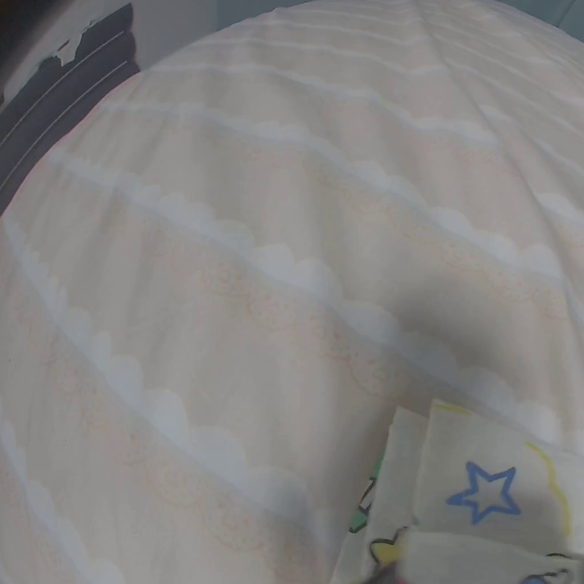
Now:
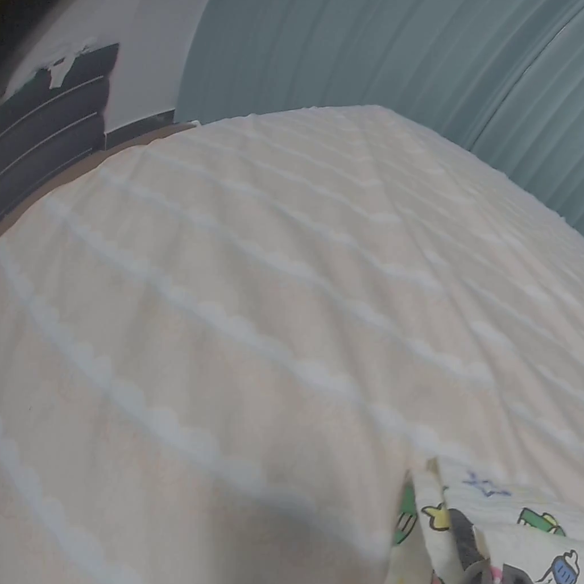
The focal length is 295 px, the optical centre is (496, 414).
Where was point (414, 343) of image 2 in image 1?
[441, 214]
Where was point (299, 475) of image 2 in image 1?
[235, 415]
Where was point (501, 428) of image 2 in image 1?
[565, 353]
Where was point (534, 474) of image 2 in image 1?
out of view
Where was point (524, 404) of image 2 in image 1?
out of view
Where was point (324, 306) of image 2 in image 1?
[312, 173]
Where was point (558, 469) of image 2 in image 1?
out of view
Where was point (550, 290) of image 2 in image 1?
out of view
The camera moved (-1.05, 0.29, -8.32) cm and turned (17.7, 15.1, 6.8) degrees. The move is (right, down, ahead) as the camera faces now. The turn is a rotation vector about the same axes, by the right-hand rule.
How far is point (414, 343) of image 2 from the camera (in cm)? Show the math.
Match in image 1: (441, 214)
Lens distortion: too large to triangulate
Depth by eye ≈ 23.0 cm
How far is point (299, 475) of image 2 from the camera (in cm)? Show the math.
Match in image 1: (235, 415)
Lens distortion: too large to triangulate
Depth by eye ≈ 13.7 cm
